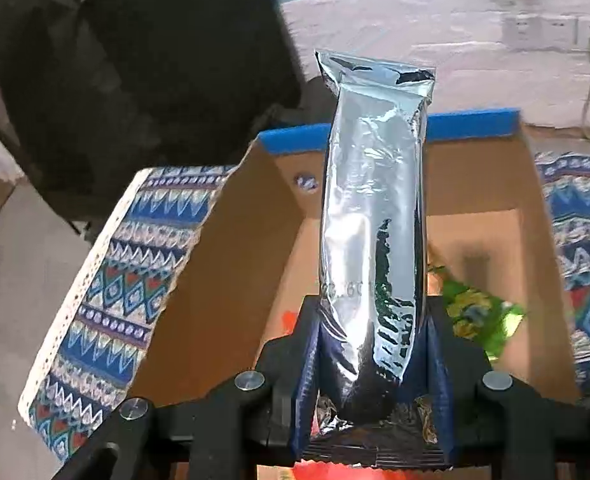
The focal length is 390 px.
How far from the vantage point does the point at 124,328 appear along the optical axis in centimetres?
41.8

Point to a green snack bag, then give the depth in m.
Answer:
(476, 310), 0.278 m

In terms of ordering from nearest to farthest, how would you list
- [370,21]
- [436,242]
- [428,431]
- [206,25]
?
[428,431]
[436,242]
[206,25]
[370,21]

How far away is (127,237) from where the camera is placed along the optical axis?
1.644 feet

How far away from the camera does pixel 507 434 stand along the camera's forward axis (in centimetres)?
6.0

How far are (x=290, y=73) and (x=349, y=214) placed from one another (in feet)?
2.915

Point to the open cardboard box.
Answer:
(537, 286)

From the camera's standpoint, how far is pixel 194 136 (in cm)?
67.1

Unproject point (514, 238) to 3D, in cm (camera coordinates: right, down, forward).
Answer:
(18.8, 0.1, 30.1)

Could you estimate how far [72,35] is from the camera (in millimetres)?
441

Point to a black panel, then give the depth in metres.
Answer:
(106, 0), 0.429 metres

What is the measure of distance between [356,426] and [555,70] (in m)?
0.954

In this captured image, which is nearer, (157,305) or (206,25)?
(157,305)

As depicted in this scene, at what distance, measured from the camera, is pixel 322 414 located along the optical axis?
0.344 feet

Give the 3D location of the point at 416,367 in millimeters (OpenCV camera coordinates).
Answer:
(32, 35, 100)

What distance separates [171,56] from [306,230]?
0.393 m

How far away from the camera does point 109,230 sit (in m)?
0.527

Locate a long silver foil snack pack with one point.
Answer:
(376,223)

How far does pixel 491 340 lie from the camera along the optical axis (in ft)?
0.846

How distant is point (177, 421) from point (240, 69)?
2.506 ft

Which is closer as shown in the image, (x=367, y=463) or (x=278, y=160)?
(x=367, y=463)
